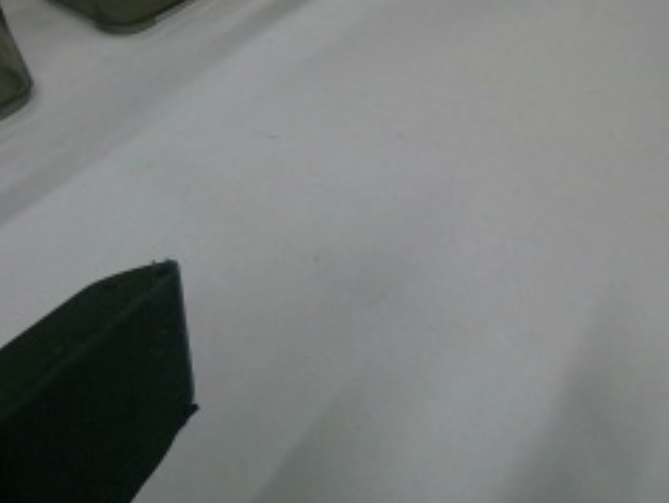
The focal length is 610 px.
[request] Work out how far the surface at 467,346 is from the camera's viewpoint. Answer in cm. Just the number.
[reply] 14.2
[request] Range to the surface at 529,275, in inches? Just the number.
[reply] 6.1
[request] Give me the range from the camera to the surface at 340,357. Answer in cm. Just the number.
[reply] 14.1
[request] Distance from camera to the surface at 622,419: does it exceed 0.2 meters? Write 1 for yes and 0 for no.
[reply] 0
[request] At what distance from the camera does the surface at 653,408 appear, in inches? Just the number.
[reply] 5.2
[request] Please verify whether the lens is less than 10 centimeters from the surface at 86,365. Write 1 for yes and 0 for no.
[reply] 1
